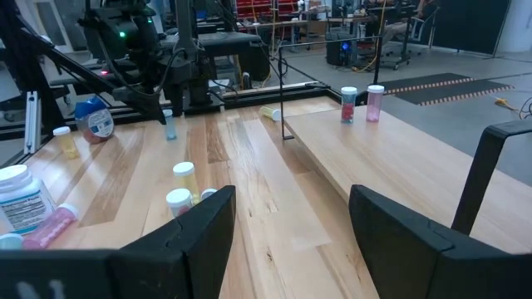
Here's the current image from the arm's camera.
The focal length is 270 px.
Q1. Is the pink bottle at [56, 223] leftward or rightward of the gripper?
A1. Left.

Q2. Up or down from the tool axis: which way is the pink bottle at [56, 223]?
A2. Down.

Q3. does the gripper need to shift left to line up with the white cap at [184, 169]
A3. Yes.

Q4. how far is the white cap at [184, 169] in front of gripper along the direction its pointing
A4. 0.222 m.

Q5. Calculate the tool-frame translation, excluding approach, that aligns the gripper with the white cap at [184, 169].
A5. Left by 0.122 m, then down by 0.090 m.

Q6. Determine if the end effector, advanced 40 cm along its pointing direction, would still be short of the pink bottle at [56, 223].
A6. No.

